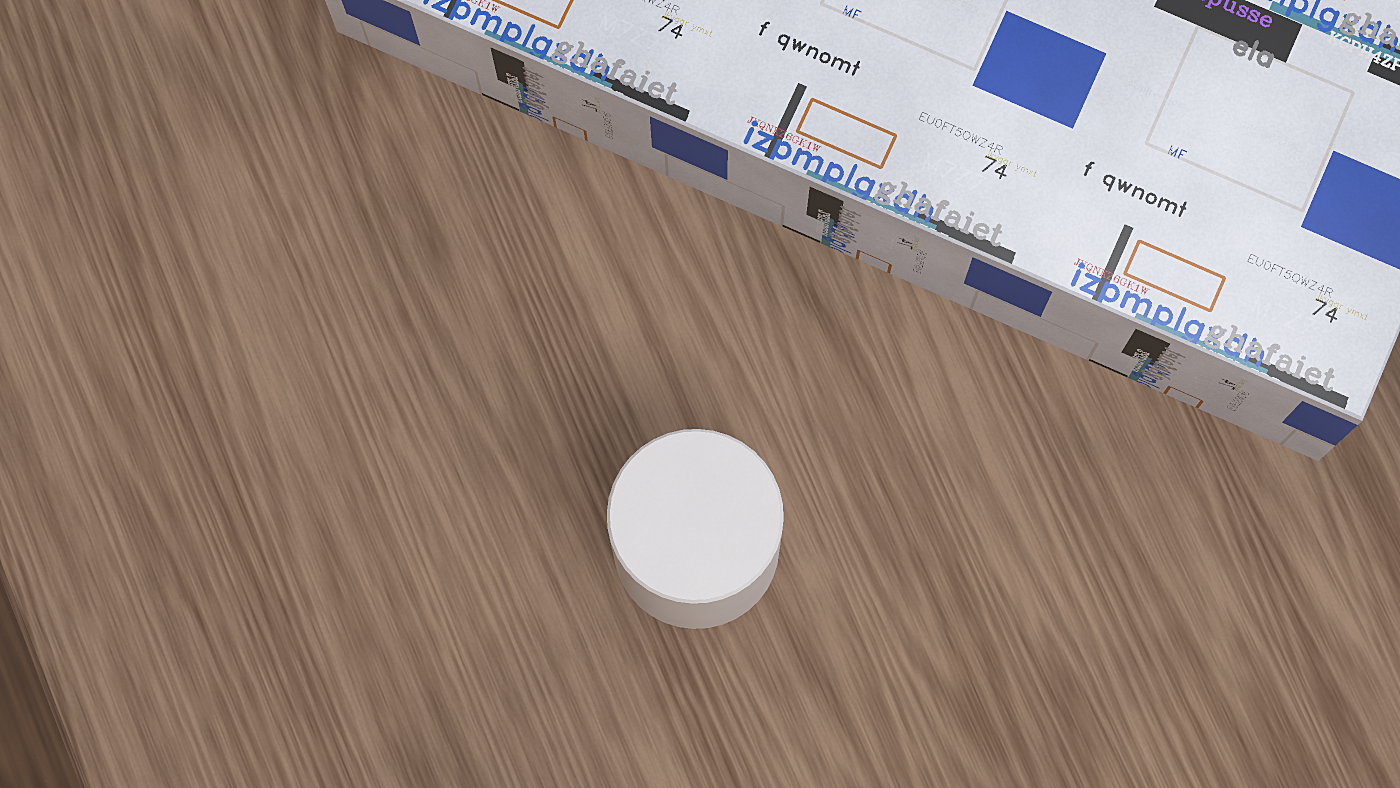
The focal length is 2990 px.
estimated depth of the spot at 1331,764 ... 79.2 centimetres
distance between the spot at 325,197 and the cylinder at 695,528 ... 15.3 centimetres
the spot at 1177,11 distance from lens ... 77.5 centimetres
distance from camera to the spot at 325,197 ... 82.5 centimetres
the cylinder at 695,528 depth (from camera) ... 75.3 centimetres
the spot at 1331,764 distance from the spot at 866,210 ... 19.3 centimetres
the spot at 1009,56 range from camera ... 77.2 centimetres
